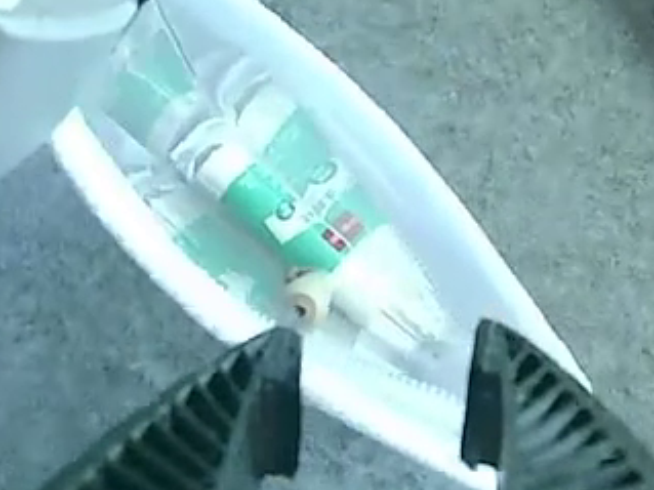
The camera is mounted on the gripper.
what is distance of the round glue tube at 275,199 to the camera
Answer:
166 mm.
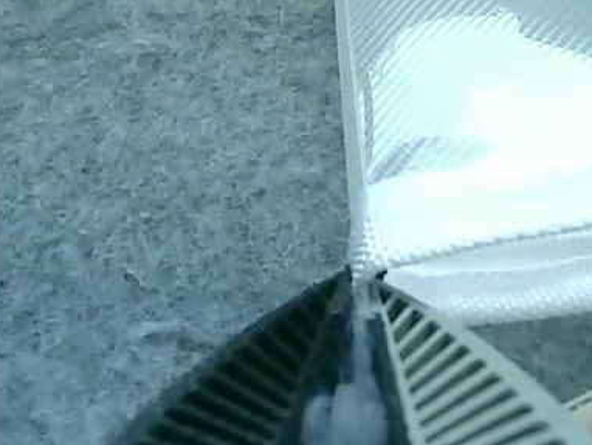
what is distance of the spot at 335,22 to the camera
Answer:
229 mm.
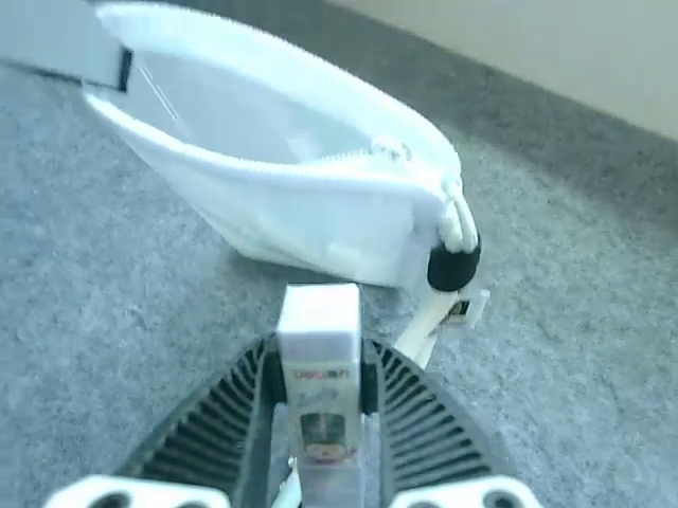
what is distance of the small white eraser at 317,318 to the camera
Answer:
112 mm.
